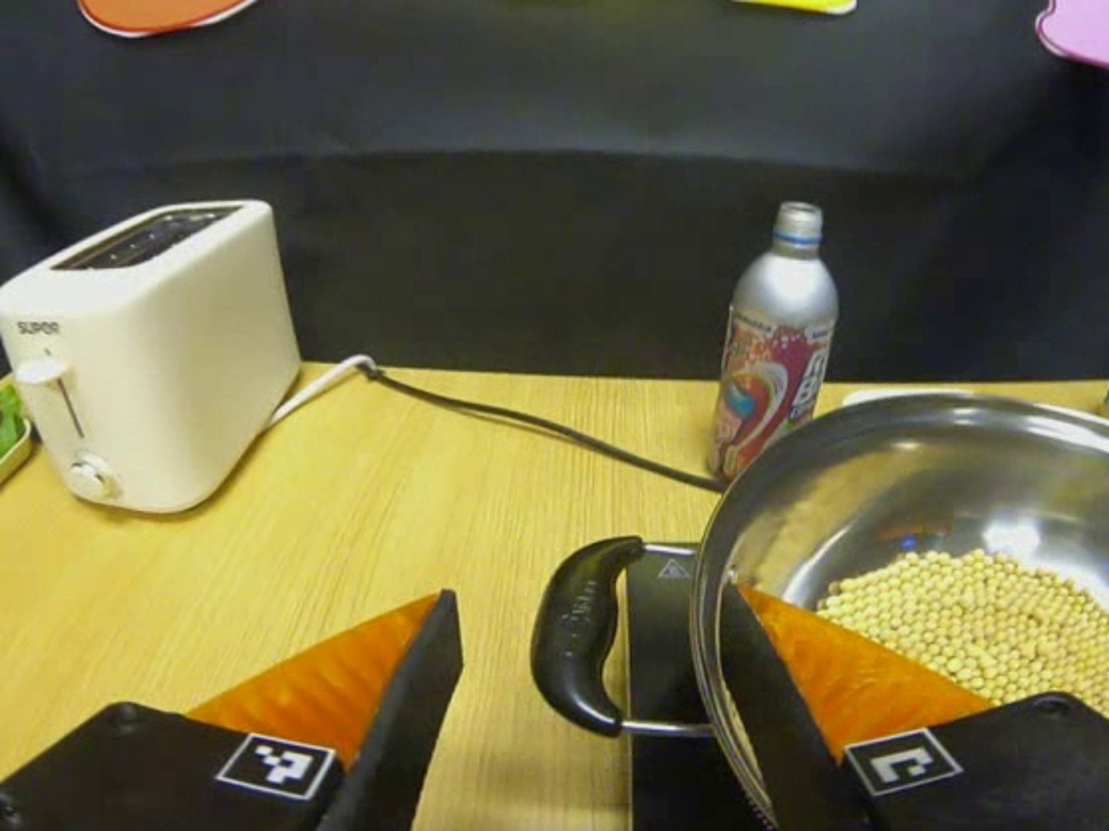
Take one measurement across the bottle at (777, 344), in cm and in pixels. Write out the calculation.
Real span ≈ 5.7 cm
Edge pixels: (726, 337), (829, 351)
Span in the image = √((829 - 726)² + (351 - 337)²) = 104 px
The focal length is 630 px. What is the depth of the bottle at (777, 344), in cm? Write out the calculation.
Depth = focal length · real span / span in the image = 630 · 5.7 / 104 = 34.5 cm
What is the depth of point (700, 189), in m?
0.54
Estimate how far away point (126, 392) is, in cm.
26.3
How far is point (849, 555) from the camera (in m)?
0.23
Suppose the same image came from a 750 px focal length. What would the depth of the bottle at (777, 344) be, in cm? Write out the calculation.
Depth = focal length · real span / span in the image = 750 · 5.7 / 104 = 41.1 cm
